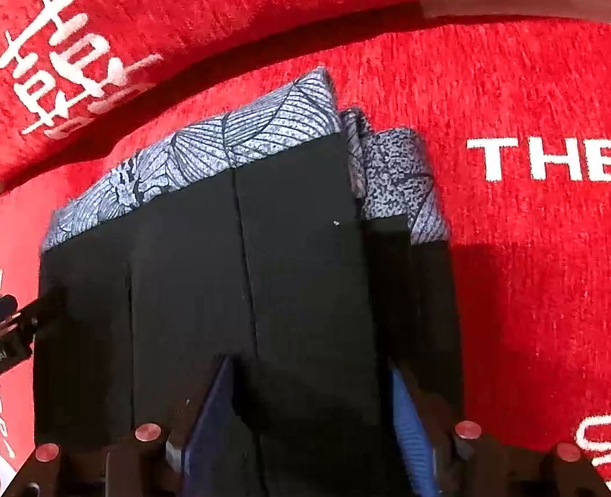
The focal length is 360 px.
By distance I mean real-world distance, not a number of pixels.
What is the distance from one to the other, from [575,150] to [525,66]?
0.06 meters

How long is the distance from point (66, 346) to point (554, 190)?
288 mm

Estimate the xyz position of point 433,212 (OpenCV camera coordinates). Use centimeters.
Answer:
(4.9, -1.4, 13.0)

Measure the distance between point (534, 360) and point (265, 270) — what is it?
126 mm

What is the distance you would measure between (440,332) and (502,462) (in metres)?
0.07

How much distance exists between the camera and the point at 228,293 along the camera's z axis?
123 millimetres

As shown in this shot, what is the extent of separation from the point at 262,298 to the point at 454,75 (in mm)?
166

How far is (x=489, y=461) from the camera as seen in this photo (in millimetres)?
58

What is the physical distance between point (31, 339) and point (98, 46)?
20.3 centimetres

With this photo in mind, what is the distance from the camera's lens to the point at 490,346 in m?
0.14

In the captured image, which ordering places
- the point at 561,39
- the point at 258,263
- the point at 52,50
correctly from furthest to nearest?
the point at 52,50 > the point at 561,39 > the point at 258,263

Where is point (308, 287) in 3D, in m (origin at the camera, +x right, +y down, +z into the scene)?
(0.001, 0.012, 0.110)

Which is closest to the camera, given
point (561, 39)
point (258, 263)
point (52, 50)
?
point (258, 263)

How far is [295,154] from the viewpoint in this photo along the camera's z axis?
11.8cm

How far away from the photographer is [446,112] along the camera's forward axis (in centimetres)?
17.5

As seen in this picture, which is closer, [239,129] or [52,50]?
[239,129]

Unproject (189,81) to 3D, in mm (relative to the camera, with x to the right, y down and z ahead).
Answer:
(-96, -139, 263)

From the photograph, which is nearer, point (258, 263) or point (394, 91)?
point (258, 263)

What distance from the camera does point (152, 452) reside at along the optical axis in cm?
6.4

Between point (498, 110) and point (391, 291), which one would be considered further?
point (498, 110)

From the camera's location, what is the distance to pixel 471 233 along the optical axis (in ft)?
0.52

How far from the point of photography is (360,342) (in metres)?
0.10

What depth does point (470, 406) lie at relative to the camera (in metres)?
0.14
